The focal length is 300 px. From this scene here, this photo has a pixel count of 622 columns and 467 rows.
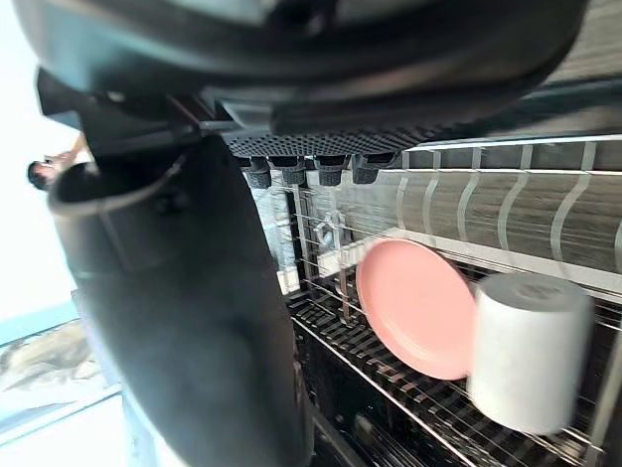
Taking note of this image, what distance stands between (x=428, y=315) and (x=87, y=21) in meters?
0.435

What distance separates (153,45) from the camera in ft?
0.129

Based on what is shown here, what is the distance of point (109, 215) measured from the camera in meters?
0.044

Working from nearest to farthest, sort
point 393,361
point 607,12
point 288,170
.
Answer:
point 288,170 < point 607,12 < point 393,361

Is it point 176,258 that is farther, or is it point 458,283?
point 458,283

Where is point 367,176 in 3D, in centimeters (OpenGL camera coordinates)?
(2.5, 2.5, -13.2)

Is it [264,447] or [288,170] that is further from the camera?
[288,170]

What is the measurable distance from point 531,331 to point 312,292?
19.93 inches

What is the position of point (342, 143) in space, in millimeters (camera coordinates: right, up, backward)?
(8, 24, -81)

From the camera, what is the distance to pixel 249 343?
2.38 inches

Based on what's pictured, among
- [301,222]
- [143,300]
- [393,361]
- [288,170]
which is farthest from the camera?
[301,222]

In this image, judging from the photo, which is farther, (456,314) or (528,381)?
(456,314)

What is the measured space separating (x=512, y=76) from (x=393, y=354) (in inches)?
17.69

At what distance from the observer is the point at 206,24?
0.038m

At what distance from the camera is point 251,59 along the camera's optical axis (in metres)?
0.042

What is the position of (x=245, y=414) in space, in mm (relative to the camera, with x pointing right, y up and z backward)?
(-14, -38, -62)

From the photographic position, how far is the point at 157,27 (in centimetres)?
3.8

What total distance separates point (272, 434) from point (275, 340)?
0.022 m

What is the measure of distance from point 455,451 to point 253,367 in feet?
1.279

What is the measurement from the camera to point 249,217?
0.061 m

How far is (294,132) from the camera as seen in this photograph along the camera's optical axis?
5.9cm

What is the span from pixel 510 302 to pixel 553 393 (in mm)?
75

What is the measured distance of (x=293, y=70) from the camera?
1.71 inches
